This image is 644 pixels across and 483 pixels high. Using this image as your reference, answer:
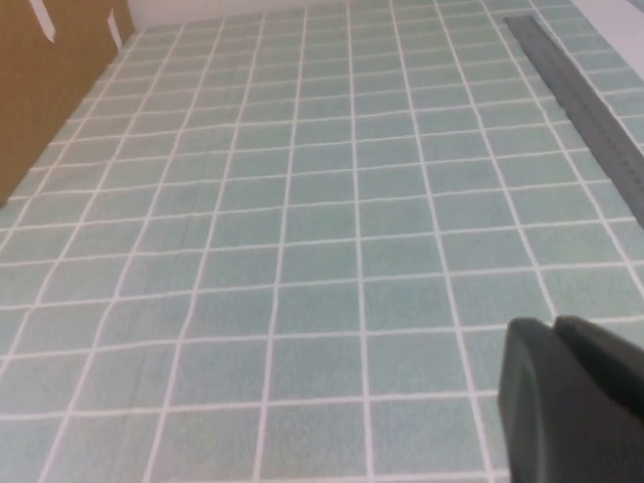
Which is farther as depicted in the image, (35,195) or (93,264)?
(35,195)

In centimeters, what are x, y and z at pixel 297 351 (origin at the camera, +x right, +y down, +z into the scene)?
(-0.9, 5.3, 31.1)

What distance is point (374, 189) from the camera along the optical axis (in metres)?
0.416

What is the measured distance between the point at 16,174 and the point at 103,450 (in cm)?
27.9

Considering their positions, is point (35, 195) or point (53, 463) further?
point (35, 195)

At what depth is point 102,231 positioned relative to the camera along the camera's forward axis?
0.414 meters

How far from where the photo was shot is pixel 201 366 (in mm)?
311

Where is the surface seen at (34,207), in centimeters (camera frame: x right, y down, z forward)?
(-20.4, -3.0, 44.7)

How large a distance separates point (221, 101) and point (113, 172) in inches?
5.11

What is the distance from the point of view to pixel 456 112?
1.594 feet

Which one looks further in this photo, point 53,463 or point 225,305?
point 225,305

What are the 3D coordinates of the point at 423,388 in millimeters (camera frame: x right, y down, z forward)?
(51, 66, 285)

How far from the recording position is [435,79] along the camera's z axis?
0.535 m

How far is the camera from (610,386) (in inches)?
3.01

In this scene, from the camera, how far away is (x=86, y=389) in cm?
30.8

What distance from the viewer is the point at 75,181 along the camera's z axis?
0.471m

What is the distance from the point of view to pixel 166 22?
0.732 meters

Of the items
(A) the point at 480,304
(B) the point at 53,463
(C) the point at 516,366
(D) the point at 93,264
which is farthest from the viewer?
(D) the point at 93,264

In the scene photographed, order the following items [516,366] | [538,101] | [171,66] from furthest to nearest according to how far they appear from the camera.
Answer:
[171,66], [538,101], [516,366]

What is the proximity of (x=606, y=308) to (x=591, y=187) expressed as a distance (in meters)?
0.109

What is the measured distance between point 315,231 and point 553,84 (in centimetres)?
26.0

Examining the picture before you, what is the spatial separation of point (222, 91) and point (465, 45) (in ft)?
0.766

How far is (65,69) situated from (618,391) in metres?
0.577
